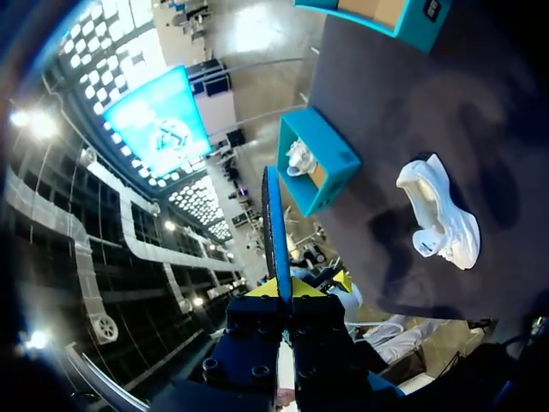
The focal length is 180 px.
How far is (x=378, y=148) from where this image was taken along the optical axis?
1.465 feet

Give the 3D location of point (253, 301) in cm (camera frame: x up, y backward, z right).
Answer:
(-4.5, -8.2, -1.7)

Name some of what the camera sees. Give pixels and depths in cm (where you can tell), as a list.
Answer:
- insole (272, 226)
- teal shoebox (340, 169): 51.6 cm
- white shoe (439, 218): 24.2 cm
- dark table (377, 102): 36.4 cm

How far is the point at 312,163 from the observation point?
0.76 m

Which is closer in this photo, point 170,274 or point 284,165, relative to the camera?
point 284,165

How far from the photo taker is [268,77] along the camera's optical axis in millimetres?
2313

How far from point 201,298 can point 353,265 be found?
23.917 ft

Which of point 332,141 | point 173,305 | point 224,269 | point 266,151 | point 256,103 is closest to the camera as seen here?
point 332,141

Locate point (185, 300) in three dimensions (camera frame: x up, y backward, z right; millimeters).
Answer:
(-3287, -5288, -3694)

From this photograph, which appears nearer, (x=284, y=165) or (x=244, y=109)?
(x=284, y=165)

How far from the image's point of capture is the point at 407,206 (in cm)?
43.0

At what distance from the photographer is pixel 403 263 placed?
524mm

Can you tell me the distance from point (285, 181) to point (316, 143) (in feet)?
1.20

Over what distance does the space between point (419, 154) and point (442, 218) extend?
177 millimetres

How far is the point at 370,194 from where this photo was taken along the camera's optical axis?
0.57 metres

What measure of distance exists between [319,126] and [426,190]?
16.46 inches

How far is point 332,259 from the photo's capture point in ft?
10.68

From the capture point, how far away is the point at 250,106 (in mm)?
3642
